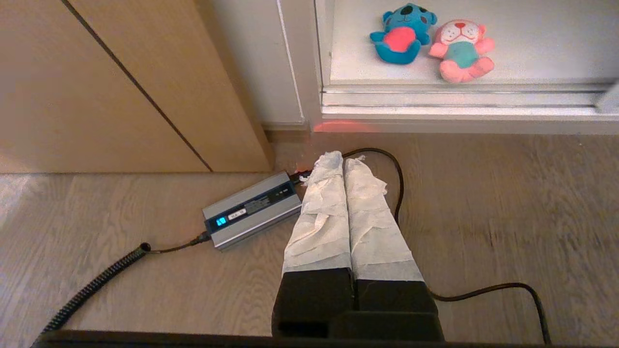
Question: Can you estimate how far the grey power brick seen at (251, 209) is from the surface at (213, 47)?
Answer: Around 38.1cm.

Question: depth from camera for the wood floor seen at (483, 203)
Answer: Around 73.2cm.

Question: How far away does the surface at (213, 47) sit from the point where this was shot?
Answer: Around 43.9cm.

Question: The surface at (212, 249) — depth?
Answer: Around 74.4cm.

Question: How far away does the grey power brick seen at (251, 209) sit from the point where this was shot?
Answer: Around 72.2cm.

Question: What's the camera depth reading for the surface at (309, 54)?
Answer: Around 60.9cm.

